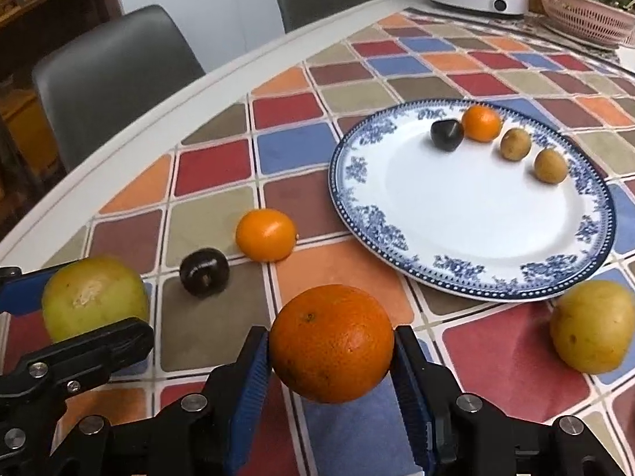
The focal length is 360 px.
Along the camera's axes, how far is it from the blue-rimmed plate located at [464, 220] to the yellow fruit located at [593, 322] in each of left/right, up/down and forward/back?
right by 3.2 centimeters / down by 5.0 centimeters / back by 9.5 centimeters
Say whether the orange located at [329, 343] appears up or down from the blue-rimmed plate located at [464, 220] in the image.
down
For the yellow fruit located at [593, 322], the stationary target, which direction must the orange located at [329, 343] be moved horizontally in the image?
right
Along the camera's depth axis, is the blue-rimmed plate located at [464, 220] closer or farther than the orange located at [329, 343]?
farther
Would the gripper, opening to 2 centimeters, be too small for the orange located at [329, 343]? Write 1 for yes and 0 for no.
1
